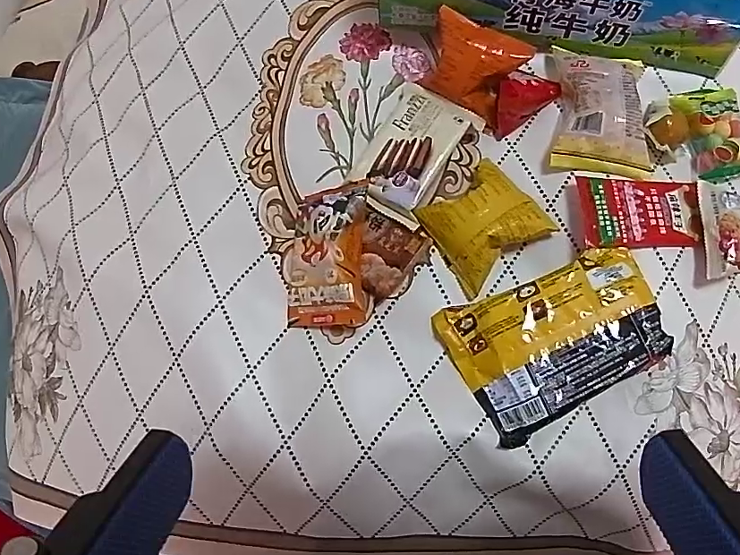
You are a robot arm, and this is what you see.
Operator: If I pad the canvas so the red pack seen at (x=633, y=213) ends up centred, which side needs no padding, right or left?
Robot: Left.
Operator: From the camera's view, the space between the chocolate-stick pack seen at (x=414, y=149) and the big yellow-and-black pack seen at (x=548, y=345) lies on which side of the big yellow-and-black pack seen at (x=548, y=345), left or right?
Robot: Left.
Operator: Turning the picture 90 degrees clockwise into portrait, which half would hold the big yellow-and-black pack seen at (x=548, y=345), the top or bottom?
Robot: Bottom.
